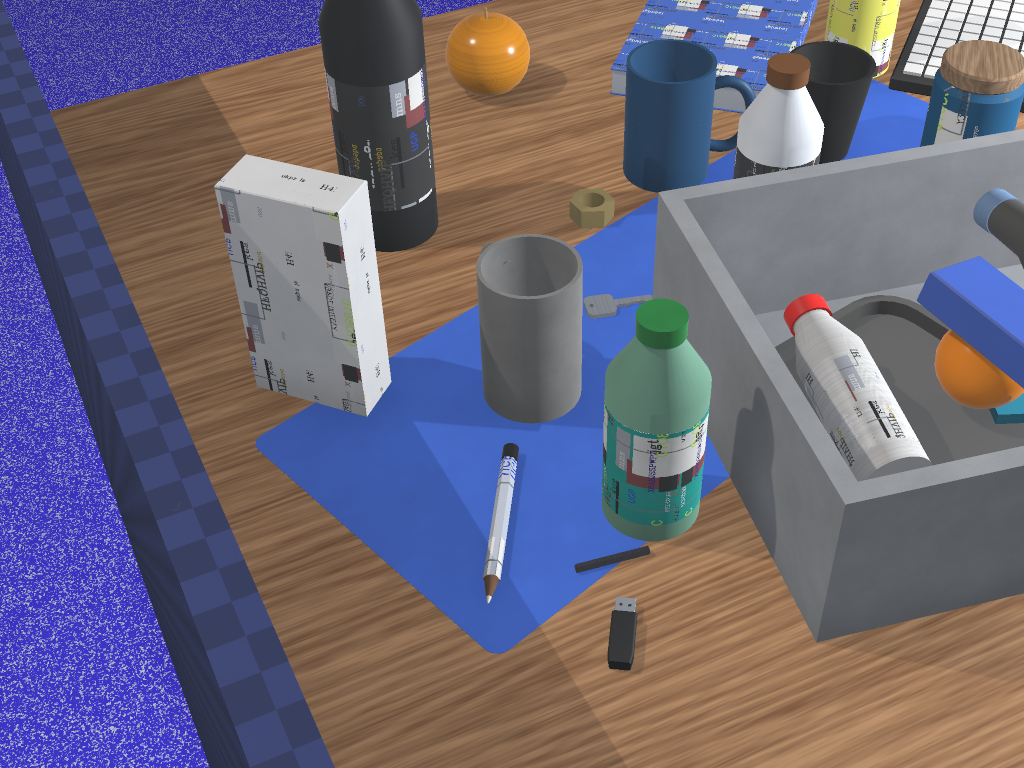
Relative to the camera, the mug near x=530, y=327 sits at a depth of 86.4 centimetres.
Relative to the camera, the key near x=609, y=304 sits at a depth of 101.0 centimetres.
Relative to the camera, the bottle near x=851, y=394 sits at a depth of 83.4 centimetres.
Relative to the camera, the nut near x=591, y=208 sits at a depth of 108.1 centimetres.
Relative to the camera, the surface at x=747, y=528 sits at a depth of 84.8 centimetres.
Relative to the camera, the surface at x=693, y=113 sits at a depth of 107.4 centimetres.
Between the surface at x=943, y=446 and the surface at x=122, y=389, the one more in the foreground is the surface at x=122, y=389.
